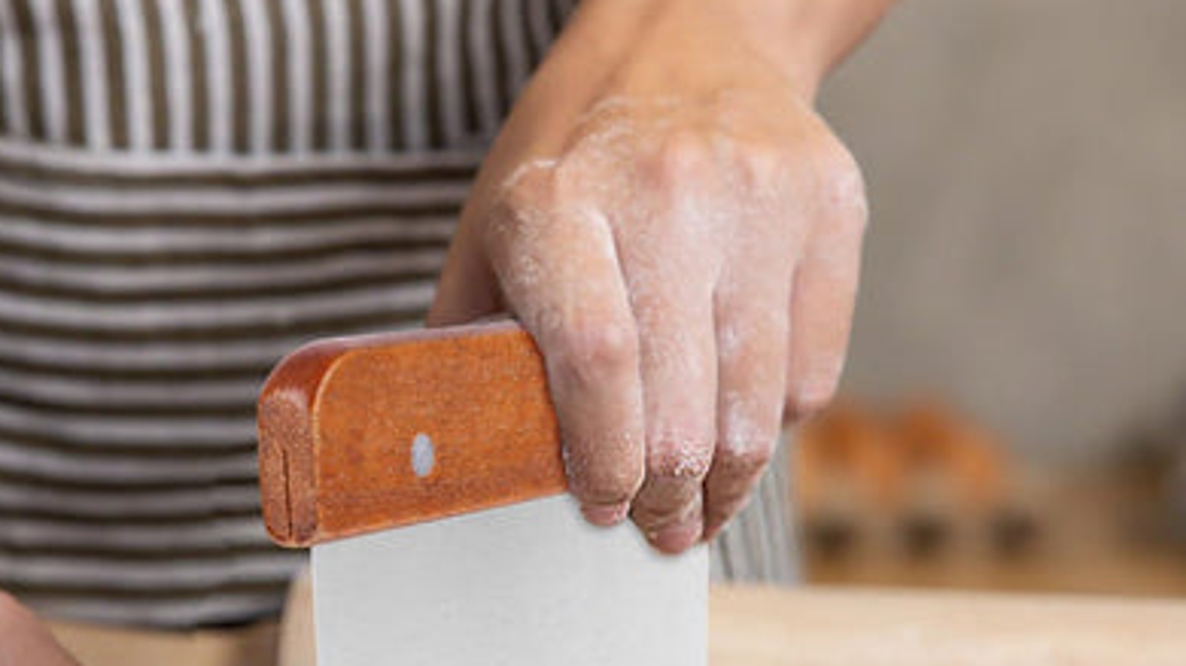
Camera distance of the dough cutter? 30.9 inches.
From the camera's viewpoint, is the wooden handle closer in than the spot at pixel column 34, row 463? Yes.
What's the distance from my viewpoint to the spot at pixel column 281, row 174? The depth is 40.2 inches.
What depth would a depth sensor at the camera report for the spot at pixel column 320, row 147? I'd estimate 40.7 inches.
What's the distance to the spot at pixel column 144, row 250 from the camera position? Somewhere near 40.0 inches.
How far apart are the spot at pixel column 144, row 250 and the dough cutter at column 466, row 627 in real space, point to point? approx 10.5 inches
